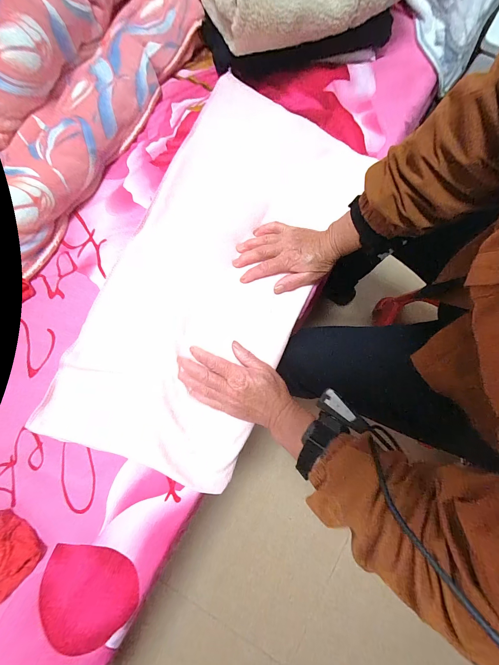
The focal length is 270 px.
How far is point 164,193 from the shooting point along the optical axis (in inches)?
18.04

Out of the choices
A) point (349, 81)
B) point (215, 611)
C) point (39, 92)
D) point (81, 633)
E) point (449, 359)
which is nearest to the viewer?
point (449, 359)

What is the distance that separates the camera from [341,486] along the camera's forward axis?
27.6cm

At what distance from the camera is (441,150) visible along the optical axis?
0.27 metres

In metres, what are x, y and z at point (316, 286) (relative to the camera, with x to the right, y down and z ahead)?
(0.116, -0.080, 0.472)

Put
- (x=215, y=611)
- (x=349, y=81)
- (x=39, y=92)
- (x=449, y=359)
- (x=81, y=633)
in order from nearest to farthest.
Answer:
(x=449, y=359)
(x=81, y=633)
(x=39, y=92)
(x=349, y=81)
(x=215, y=611)

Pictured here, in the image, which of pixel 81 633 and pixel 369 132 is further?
pixel 369 132

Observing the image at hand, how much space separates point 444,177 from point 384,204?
0.06 meters

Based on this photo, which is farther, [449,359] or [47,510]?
[47,510]

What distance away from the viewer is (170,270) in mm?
468

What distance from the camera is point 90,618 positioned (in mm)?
371

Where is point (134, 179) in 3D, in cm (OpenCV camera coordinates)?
(-20.6, -27.3, 48.3)

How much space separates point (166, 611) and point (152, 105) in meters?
1.30

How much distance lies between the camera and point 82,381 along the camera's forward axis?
15.54 inches

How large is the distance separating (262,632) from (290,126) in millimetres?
1310

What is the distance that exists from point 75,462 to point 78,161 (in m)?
0.46

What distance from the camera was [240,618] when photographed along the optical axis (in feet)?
2.69

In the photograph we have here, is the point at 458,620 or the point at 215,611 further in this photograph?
the point at 215,611

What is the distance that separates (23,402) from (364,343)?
55.4cm

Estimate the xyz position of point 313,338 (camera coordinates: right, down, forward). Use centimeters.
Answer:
(11.8, 1.2, 50.0)

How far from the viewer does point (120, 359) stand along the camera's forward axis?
1.368 ft

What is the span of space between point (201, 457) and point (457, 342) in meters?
0.38

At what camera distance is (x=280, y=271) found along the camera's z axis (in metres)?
0.45
